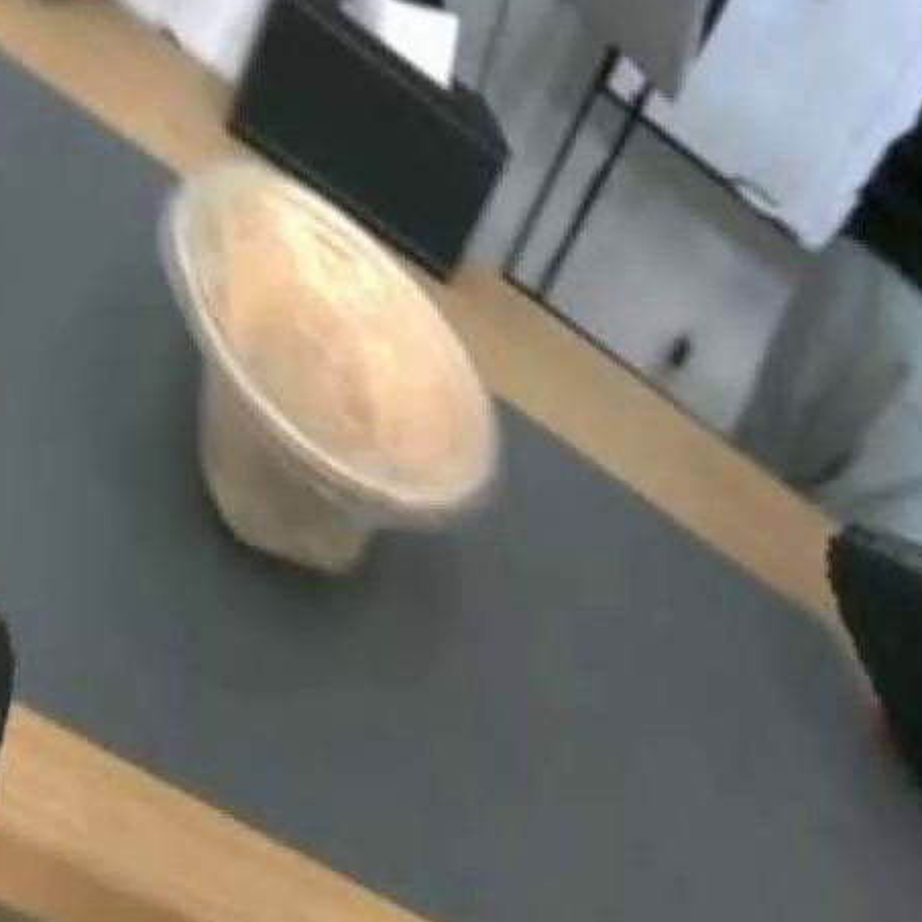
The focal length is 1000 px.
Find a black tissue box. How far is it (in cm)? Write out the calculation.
Pixel: (410, 153)
Endpoints: (256, 39), (484, 199)
Apparent size = √((484 - 256)² + (199 - 39)²) = 279 px
True size ≈ 19.4 cm
Distance from the camera = focal length · true size / apparent size = 1000 · 19.4 / 279 = 69.5 cm
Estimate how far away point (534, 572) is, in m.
0.518
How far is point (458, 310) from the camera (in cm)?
77.1
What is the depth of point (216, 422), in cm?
36.1
